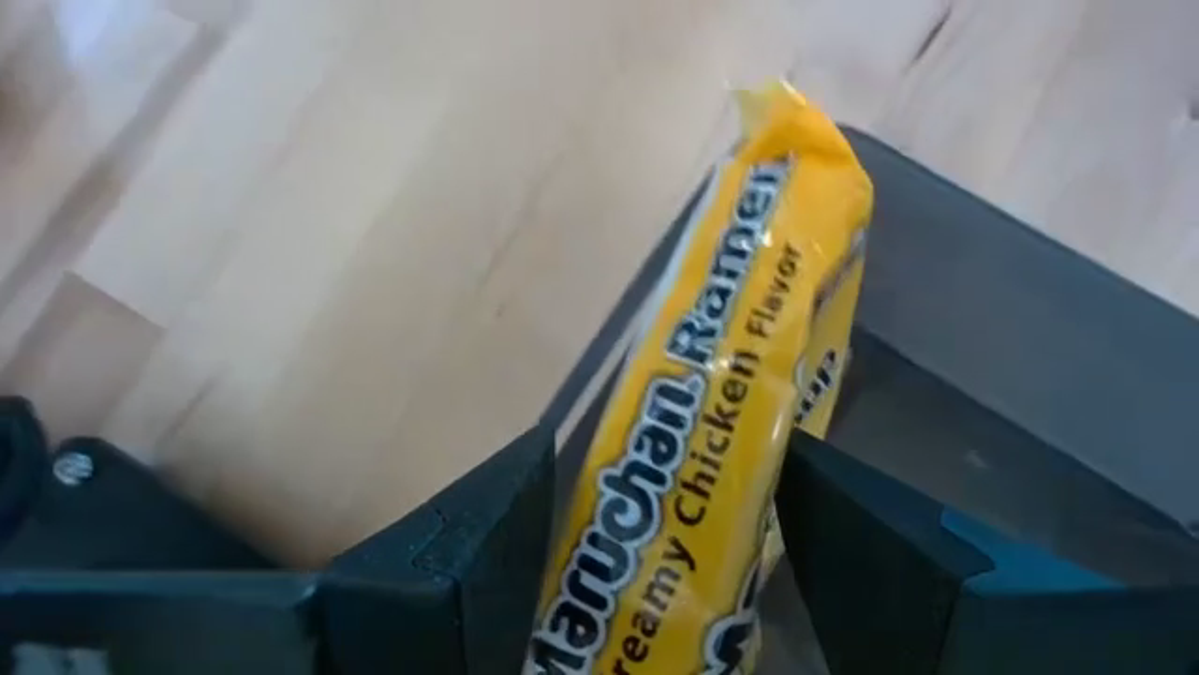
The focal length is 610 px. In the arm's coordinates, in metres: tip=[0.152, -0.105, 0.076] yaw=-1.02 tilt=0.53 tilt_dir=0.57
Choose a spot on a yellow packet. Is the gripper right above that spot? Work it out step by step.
Yellow packet: at (722, 422)
Where the gripper would land: (660, 449)
Offset right in the image ≈ 0.007 m
Offset up in the image ≈ 0.004 m
Image right, in the arm's axes = (cos(yaw), sin(yaw)) = (cos(-1.02), sin(-1.02)) = (0.523, -0.852)
Image up, in the arm's axes = (-sin(yaw), cos(yaw)) = (0.852, 0.523)
Move = offset right × image right + offset up × image up = 0.007 × (0.523, -0.852) + 0.004 × (0.852, 0.523) = (0.007, -0.004) m
New position = tip + move = (0.152, -0.105) + (0.007, -0.004) = (0.159, -0.109) m
Length of the move = √(0.007² + (-0.004)²) = 0.008 m
Lined up (within 0.02 m)? 0.008 < 0.02, so yes
